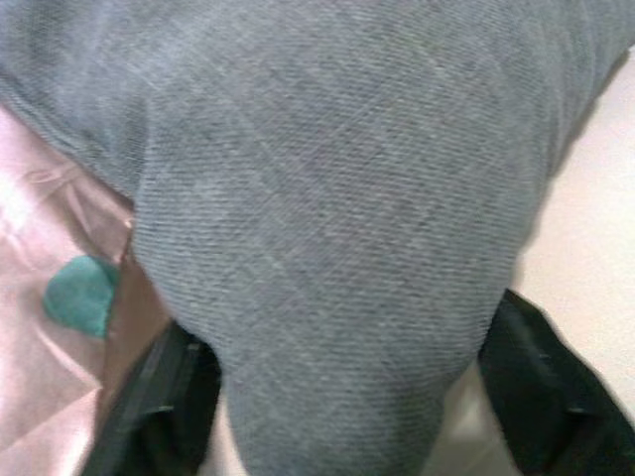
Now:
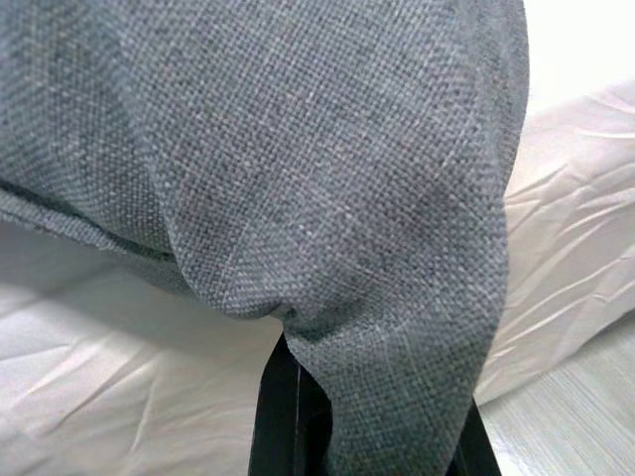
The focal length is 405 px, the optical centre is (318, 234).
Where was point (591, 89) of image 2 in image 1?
out of view
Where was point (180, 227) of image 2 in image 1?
moved
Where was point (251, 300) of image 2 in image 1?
moved
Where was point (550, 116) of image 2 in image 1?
out of view
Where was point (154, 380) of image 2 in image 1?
out of view
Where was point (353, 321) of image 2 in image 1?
moved
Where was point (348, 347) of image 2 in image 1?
moved
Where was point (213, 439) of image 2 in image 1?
out of view
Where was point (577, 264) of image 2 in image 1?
out of view
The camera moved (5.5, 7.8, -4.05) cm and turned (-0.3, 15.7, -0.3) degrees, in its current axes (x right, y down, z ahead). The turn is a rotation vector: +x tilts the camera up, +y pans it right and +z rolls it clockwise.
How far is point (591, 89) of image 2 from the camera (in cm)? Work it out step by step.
Same point in image 1: out of view, so can't triangulate
Depth ≈ 18.8 cm
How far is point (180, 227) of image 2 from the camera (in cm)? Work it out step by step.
Same point in image 1: it moved, so can't triangulate
Depth ≈ 6.1 cm
